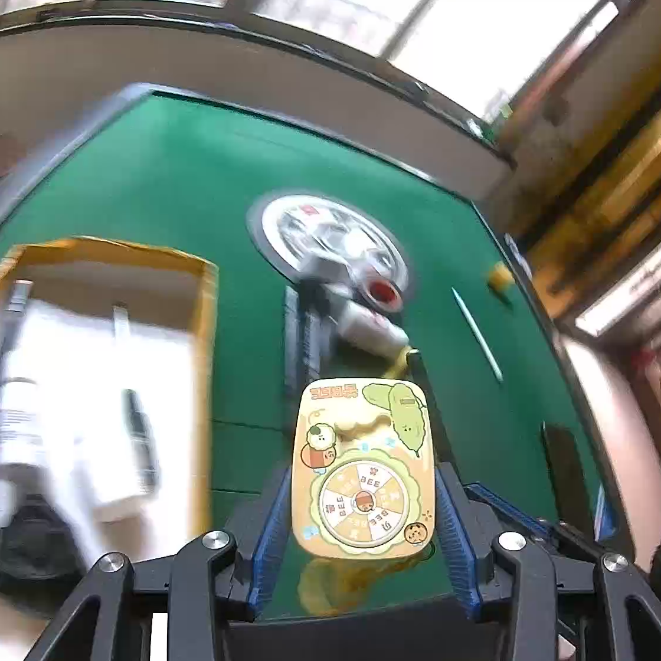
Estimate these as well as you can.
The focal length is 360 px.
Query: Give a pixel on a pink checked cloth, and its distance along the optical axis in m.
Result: I can't answer that: there isn't a pink checked cloth in the photo.
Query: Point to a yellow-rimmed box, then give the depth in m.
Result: (205, 322), 0.24 m
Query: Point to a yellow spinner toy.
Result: (363, 471)
